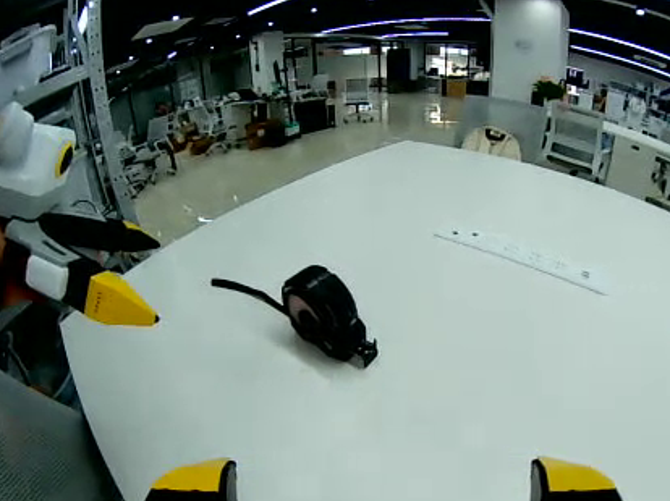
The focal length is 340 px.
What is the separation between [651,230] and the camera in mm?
534

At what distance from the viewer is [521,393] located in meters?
0.273

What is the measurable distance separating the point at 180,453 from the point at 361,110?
585.4cm

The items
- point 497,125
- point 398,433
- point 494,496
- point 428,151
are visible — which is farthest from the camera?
point 497,125

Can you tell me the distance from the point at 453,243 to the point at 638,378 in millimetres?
346

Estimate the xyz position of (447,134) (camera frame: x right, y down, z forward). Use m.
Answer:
(1.472, -1.632, 4.339)

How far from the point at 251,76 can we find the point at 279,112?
5.382 ft

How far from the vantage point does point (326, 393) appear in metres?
0.311

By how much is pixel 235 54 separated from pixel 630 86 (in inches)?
279.51

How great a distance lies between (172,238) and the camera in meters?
2.571

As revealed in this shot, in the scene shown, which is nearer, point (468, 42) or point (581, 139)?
point (581, 139)

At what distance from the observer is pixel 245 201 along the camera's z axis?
9.755 feet

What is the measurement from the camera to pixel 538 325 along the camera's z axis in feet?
1.142

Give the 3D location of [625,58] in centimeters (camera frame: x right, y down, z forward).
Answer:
(470.1, -369.5, 361.5)

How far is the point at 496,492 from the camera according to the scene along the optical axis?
19.6 cm

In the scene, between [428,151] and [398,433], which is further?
[428,151]

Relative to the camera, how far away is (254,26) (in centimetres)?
539.8

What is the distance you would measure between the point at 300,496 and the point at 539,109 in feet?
5.600

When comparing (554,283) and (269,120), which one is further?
(269,120)

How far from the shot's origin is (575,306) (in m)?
0.366

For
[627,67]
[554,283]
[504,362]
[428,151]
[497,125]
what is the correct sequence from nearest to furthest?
[504,362] → [554,283] → [428,151] → [497,125] → [627,67]

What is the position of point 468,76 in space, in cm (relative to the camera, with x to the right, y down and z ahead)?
(218.5, -317.6, 517.6)

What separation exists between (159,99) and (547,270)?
6.428 meters
